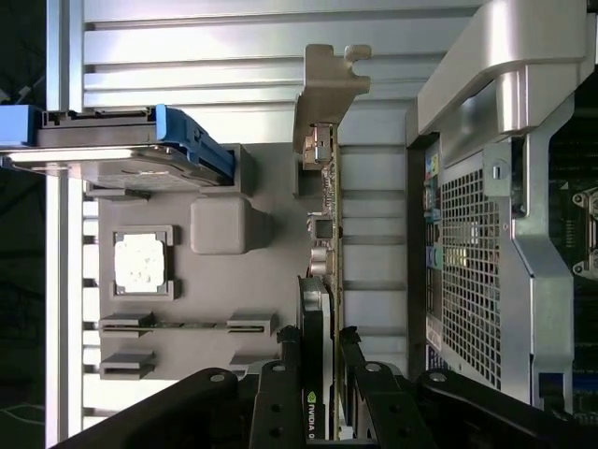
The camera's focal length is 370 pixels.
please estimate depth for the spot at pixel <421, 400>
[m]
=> It's roughly 0.100 metres from the lens.
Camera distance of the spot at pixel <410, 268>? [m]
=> Approximately 0.301 metres.
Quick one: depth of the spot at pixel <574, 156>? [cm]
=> It's roughly 28.7 centimetres from the lens.
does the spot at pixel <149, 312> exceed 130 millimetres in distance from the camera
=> Yes.
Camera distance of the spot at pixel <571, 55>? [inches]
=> Close to 5.8 inches.
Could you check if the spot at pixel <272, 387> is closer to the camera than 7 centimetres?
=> No.
